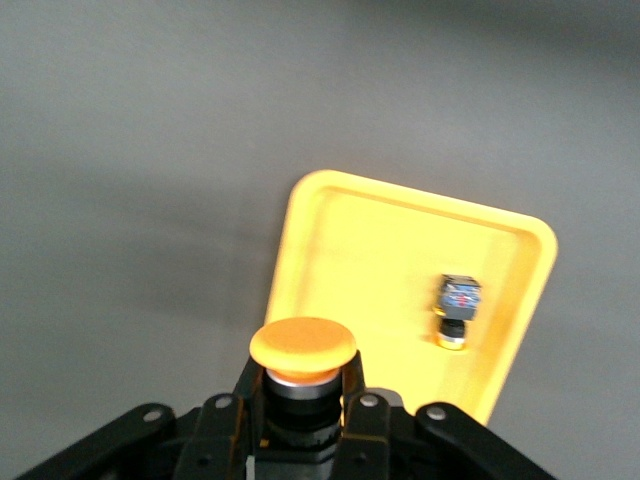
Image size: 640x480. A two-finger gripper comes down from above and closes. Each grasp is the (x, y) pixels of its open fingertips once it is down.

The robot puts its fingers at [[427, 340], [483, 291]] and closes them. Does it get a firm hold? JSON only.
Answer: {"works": true}

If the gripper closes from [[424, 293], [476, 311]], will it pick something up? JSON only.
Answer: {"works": true}

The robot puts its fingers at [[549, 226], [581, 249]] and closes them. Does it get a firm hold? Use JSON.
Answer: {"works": false, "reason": "finger_hits_object"}

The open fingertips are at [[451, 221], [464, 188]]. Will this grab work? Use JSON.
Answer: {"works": true}

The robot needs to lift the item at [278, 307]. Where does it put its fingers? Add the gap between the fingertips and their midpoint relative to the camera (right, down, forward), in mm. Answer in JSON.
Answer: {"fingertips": [[411, 210], [420, 179]], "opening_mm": 32, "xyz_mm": [94, -46, 389]}

